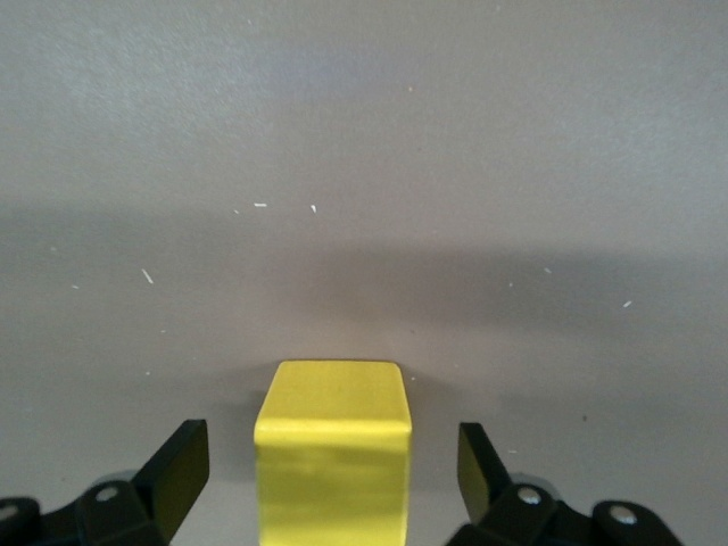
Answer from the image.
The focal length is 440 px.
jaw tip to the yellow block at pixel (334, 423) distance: 28 millimeters.
